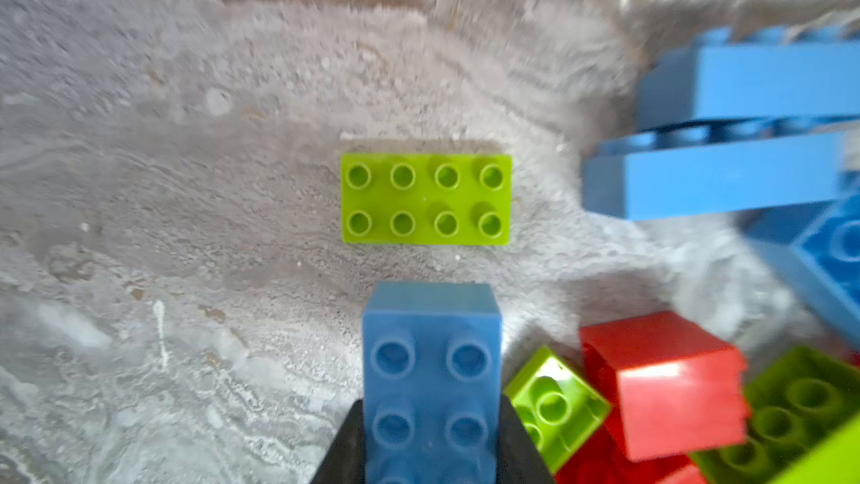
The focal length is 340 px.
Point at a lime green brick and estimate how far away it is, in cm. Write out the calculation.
Position in the image: (426, 199)
Edges: (342, 198), (510, 200)
Span in the image = sqrt((510 - 342)**2 + (200 - 198)**2) = 168 px
Physical span ~ 6.2 cm
Depth = focal length * physical span / span in the image = 340 * 6.2 / 168 = 12.5 cm
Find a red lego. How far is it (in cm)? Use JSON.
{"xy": [662, 368], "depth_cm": 11.1}
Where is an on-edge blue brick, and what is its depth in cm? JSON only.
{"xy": [830, 78], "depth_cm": 9.8}
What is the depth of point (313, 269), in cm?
14.2
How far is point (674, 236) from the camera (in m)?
0.14
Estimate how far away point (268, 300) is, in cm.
14.4
